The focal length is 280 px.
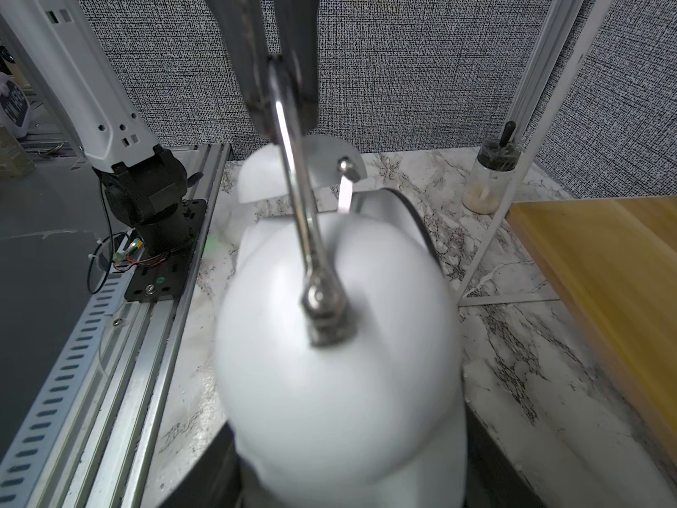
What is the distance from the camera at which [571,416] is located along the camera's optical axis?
1.006 ft

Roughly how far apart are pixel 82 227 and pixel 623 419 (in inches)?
31.58

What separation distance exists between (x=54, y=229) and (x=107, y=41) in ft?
1.12

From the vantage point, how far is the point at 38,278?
0.43 m

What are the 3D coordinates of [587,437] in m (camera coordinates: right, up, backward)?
(0.264, -0.181, -0.294)

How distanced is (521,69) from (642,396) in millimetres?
738

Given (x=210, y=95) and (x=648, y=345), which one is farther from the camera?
(x=210, y=95)

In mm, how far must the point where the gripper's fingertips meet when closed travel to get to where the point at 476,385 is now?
299

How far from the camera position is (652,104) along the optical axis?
1.484 feet

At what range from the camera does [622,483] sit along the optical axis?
0.27 m

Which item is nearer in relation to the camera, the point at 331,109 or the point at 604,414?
the point at 604,414

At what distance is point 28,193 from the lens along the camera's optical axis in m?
0.56

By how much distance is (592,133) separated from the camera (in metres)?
0.55

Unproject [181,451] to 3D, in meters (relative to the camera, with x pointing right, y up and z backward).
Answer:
(-0.153, -0.180, -0.291)

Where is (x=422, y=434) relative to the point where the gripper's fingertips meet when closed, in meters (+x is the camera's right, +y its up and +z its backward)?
(0.011, 0.016, 0.041)

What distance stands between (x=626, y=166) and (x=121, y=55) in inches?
38.56

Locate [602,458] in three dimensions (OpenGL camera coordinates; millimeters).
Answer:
(269, -194, -282)

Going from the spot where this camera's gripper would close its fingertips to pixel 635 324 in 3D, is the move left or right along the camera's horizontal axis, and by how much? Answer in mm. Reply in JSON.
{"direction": "right", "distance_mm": 208}

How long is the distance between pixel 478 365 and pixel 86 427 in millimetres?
433

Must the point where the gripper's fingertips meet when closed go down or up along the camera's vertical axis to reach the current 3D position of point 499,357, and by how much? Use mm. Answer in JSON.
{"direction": "down", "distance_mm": 73}

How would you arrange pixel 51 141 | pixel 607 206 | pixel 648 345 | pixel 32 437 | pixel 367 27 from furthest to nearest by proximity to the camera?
pixel 51 141 → pixel 367 27 → pixel 32 437 → pixel 607 206 → pixel 648 345

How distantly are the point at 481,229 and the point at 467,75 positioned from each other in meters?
0.38

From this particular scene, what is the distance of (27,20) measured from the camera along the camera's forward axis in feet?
0.82

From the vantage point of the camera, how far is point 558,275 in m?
0.22

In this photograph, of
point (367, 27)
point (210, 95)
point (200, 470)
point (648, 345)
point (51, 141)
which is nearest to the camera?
point (200, 470)

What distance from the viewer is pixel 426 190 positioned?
591 millimetres

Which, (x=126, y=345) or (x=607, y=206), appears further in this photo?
(x=126, y=345)
